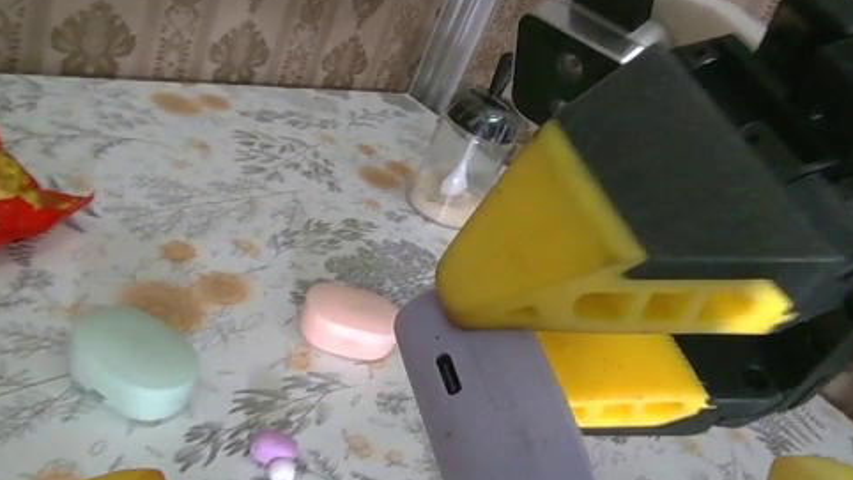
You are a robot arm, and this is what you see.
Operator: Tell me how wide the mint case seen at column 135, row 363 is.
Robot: 6.0 centimeters
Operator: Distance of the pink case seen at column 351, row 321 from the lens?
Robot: 38.8 centimeters
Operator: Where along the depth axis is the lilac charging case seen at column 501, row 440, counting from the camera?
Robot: 11.9 centimeters
